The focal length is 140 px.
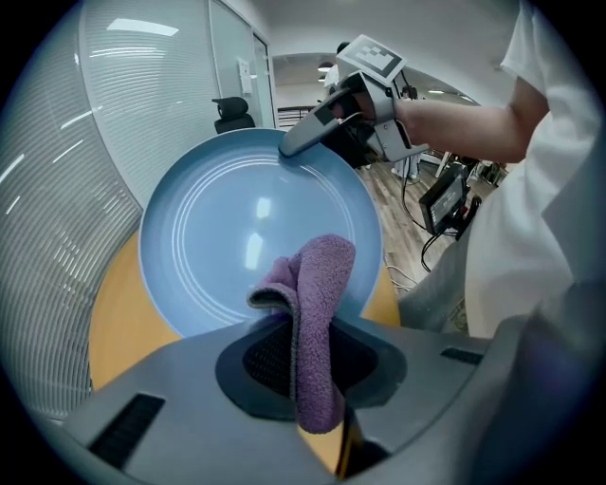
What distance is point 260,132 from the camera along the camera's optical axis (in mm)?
146

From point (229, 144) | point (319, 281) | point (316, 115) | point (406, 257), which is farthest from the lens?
point (406, 257)

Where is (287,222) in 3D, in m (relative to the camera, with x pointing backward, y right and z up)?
(-0.175, -0.019, 0.025)

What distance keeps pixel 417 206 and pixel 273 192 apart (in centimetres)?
208.2

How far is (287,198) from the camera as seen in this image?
17.8 centimetres

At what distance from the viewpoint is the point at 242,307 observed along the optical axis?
0.440 ft

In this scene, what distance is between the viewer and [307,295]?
0.09 m

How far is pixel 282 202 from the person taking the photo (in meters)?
0.18

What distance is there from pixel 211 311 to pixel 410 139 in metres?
0.31

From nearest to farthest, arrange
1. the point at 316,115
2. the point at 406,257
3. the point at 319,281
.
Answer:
the point at 319,281 < the point at 316,115 < the point at 406,257

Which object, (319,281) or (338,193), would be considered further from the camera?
(338,193)

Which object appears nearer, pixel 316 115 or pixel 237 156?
pixel 316 115

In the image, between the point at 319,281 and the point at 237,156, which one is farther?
the point at 237,156

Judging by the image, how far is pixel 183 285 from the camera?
0.12 meters

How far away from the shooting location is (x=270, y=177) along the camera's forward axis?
0.17 m

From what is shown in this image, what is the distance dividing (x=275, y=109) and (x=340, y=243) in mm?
3613

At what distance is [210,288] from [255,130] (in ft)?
0.62

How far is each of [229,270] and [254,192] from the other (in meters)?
0.10

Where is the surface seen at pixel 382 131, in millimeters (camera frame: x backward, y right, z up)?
(-123, 89, 124)

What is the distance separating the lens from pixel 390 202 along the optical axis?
5.182 ft

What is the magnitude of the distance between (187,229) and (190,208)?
24mm

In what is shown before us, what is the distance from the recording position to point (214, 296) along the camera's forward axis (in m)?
0.13

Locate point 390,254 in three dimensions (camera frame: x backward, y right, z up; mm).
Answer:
(-1110, 745, -107)
